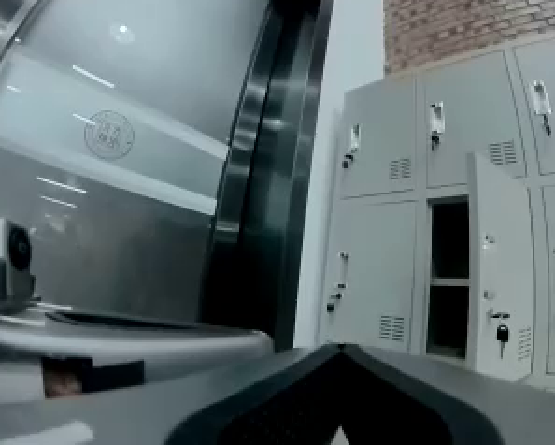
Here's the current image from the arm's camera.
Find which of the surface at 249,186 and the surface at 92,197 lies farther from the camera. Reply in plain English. the surface at 249,186
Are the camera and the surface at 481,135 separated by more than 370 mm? Yep
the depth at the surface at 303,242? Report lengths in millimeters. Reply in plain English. It's roughly 831 mm from the lens.
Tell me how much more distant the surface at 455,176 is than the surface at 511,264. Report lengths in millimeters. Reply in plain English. About 220 mm further away.
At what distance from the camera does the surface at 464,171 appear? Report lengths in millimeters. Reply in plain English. About 603 mm from the camera.
